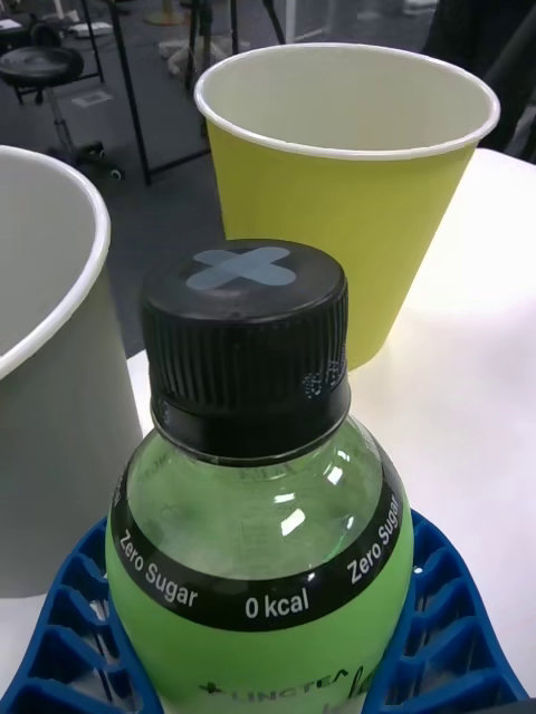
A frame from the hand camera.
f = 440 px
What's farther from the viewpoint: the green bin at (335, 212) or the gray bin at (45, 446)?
the green bin

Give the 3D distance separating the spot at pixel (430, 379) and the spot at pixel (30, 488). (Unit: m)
0.354 m

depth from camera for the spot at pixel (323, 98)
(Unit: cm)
38.9 cm

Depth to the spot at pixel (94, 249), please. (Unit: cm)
18.2 cm

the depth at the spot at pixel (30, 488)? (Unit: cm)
20.1 cm

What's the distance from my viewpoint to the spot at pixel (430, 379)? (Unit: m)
0.428 m

